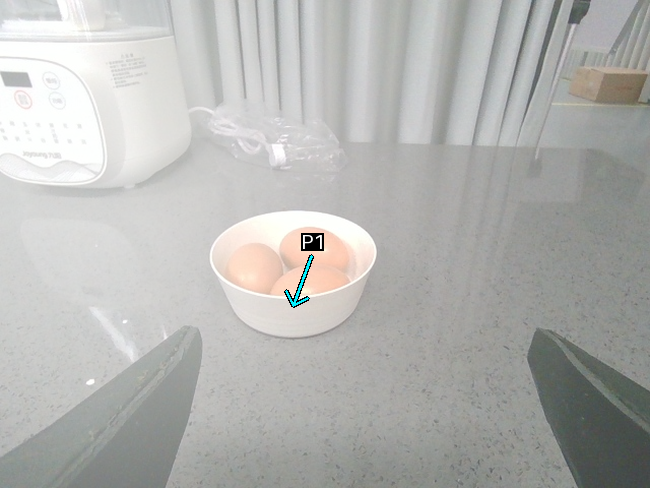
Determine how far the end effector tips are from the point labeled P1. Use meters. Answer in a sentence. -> It's 0.152 meters.
